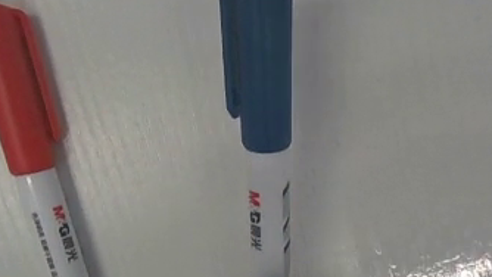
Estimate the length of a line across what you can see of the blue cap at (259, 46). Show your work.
Physical size ≈ 1.4 cm
Edge pixels: (223, 46), (290, 46)
Size in pixels = 290 - 223 = 67 px
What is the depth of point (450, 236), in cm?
16.4
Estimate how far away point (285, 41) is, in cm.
11.4
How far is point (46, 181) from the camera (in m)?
0.14
